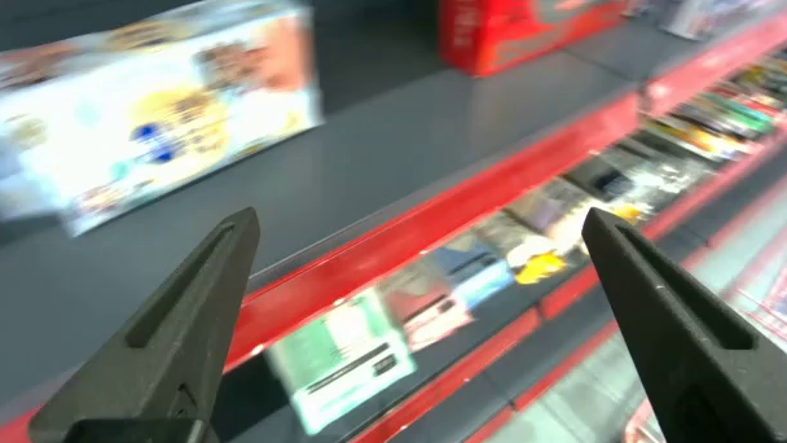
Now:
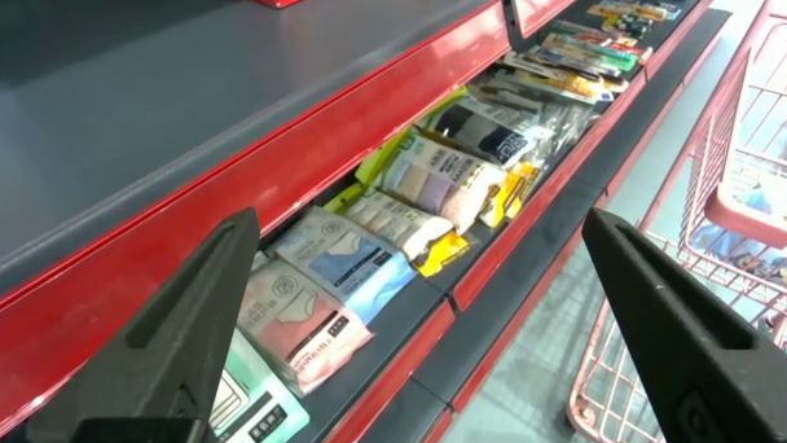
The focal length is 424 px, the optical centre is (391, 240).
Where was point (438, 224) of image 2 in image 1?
[540, 242]
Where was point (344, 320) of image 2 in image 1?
[451, 303]
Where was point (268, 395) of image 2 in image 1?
[387, 345]
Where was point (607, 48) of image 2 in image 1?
[737, 104]
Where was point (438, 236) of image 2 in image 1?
[539, 253]
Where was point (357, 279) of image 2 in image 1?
[466, 273]
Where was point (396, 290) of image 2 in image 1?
[495, 289]
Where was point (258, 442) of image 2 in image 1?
[377, 374]
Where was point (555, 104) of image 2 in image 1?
[667, 153]
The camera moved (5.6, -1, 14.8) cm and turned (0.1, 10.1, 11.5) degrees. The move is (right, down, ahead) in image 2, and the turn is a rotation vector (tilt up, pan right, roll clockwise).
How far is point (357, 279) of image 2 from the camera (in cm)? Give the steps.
In image 1: (466, 273)
Lens distortion: small
Corrected for the turn = (466, 273) rotated by (-0.1, -10.1, -11.5) degrees = (396, 265)
Disparity in x = 396 - 357 = 39 px
Pixels from centre = 396 - 391 = 5 px
Depth = (focal length * move right - pixels from centre * move ahead) / disparity = (424 * 5.6 - 5 * 14.8) / 39 = (2374.4 - 74) / 39 = 2300.4 / 39 = 59.0 cm
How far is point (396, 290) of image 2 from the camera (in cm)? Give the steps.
In image 1: (495, 289)
Lens distortion: small
Corrected for the turn = (495, 289) rotated by (-0.1, -10.1, -11.5) degrees = (426, 275)
Disparity in x = 426 - 396 = 30 px
Pixels from centre = 426 - 391 = 35 px
Depth = (focal length * move right - pixels from centre * move ahead) / disparity = (424 * 5.6 - 35 * 14.8) / 30 = (2374.4 - 518) / 30 = 1856.4 / 30 = 61.9 cm
